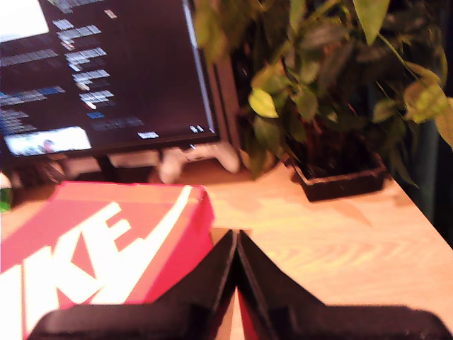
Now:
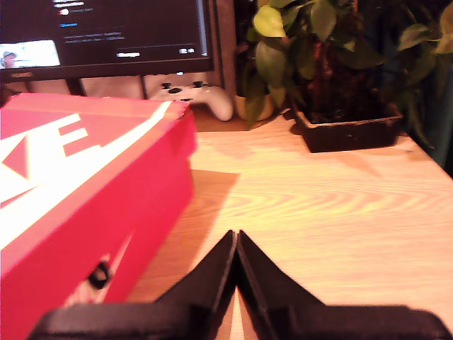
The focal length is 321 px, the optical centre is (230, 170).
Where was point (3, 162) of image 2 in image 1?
[72, 261]
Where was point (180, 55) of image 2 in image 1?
[192, 133]
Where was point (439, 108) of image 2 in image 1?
[419, 153]
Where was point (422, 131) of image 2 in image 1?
[406, 174]
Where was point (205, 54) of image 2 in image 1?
[212, 131]
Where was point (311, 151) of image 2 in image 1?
[310, 201]
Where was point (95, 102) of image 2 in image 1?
[128, 189]
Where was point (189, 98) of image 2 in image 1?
[200, 156]
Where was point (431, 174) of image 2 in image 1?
[414, 220]
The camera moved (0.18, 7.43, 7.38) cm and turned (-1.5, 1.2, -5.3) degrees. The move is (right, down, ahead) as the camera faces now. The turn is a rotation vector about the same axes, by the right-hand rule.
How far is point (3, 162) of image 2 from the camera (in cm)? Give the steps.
In image 1: (72, 261)
Lens distortion: small
Corrected for the turn = (72, 261) rotated by (1.5, -1.2, 5.3) degrees = (57, 238)
Parallax in y = 238 - 162 = 76 px
Pixels from centre = 238 - 170 = 68 px
Depth = (focal length · move down - pixels from centre · move ahead) / parallax = (321 · 7.43 - 68 · 7.38) / 76 = (2385.03 - 501.84) / 76 = 1883.19 / 76 = 24.8 cm
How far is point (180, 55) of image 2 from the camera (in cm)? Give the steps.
In image 1: (192, 133)
Lens distortion: small
Corrected for the turn = (192, 133) rotated by (1.5, -1.2, 5.3) degrees = (189, 121)
Parallax in y = 121 - 55 = 66 px
Pixels from centre = 121 - 170 = -49 px
Depth = (focal length · move down - pixels from centre · move ahead) / parallax = (321 · 7.43 - (-49) · 7.38) / 66 = (2385.03 - (-361.62)) / 66 = 2746.65 / 66 = 41.6 cm
